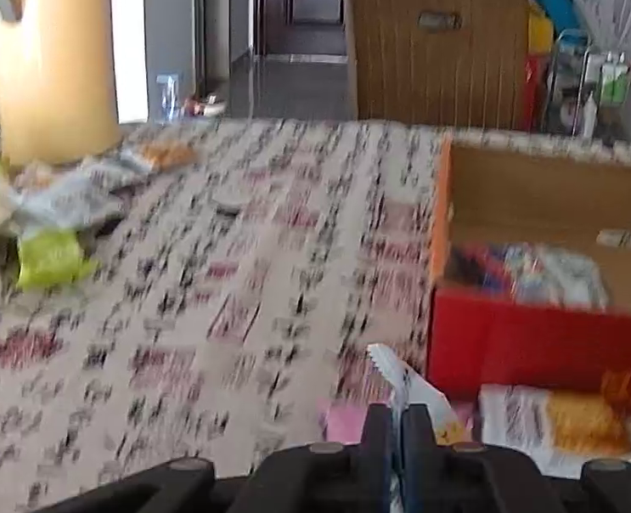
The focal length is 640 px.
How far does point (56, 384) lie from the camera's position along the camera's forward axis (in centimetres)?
32.2

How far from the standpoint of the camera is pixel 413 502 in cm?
9.4

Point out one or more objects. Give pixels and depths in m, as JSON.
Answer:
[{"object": "tall yellow thermos jug", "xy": [52, 25], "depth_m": 0.552}, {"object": "desk", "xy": [207, 306], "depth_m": 0.390}]

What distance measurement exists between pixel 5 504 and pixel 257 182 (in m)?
0.378

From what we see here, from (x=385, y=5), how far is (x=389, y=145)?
0.598 m

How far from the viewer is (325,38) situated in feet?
14.761

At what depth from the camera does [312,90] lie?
3750mm

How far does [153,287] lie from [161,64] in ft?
8.828

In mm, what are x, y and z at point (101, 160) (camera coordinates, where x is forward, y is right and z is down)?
(598, -212, -93)

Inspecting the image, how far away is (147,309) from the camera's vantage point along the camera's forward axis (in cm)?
38.6

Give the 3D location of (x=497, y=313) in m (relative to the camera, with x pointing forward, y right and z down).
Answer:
(0.275, 0.081, 0.026)

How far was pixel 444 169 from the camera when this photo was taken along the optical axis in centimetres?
40.2

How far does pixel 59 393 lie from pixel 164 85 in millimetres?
2625

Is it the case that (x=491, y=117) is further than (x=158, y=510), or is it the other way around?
(x=491, y=117)

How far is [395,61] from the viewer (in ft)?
3.824

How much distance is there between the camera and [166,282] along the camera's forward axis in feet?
1.363

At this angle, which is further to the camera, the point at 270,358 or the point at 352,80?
the point at 352,80

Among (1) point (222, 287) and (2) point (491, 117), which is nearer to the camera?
(1) point (222, 287)
